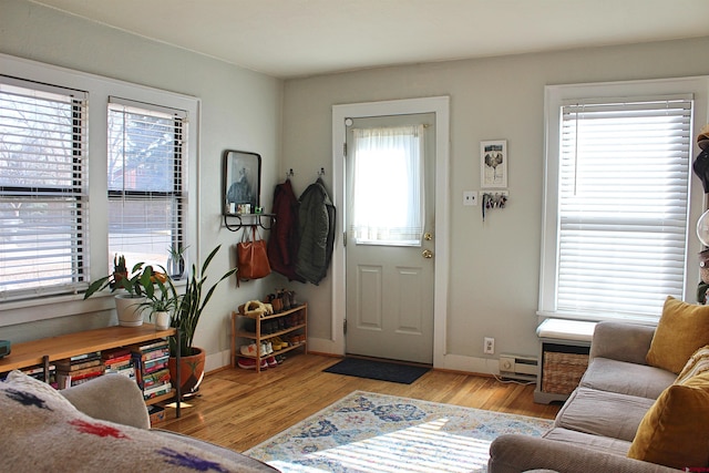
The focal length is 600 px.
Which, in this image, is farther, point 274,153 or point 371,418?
point 274,153

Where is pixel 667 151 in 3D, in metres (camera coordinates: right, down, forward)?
(2.13, -0.58, 4.08)

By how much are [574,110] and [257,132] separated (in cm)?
255

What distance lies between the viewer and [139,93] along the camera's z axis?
13.0 ft

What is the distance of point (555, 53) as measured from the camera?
4.37 meters

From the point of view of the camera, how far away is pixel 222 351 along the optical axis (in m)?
4.83

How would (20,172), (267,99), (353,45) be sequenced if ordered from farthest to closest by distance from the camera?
(267,99) > (353,45) > (20,172)

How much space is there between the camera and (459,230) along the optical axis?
15.6 feet

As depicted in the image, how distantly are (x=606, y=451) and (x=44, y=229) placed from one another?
308cm

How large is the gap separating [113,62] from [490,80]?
8.81ft

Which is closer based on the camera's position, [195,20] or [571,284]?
[195,20]

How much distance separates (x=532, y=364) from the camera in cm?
449

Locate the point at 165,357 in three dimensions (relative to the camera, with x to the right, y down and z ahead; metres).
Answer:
(-1.17, 0.75, 3.72)

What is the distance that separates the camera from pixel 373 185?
507 cm

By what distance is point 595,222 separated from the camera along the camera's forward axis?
14.1 ft

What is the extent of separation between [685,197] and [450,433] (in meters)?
2.25

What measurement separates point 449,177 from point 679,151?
1.61 metres

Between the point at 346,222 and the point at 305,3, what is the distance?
221 cm

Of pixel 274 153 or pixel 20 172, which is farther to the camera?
pixel 274 153

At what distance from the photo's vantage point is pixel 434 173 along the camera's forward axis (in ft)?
15.8

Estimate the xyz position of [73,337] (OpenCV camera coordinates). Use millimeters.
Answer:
(-1607, 577, 3436)

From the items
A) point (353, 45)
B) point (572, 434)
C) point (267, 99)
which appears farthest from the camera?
point (267, 99)

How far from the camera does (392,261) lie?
5.02m
